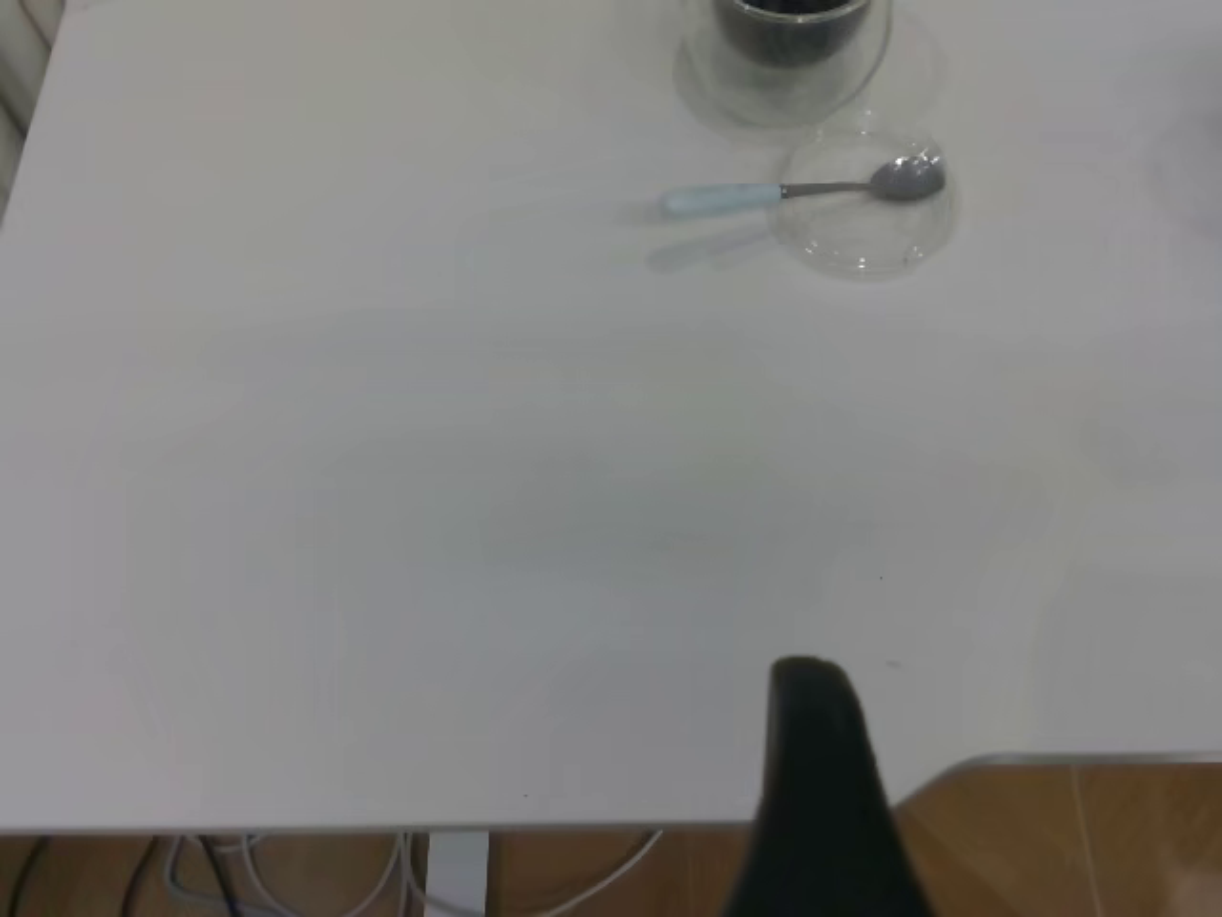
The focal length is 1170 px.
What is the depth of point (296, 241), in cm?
56.9
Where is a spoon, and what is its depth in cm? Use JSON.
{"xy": [909, 180], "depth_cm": 57.1}
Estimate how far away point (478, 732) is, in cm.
46.5
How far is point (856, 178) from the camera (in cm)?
57.3
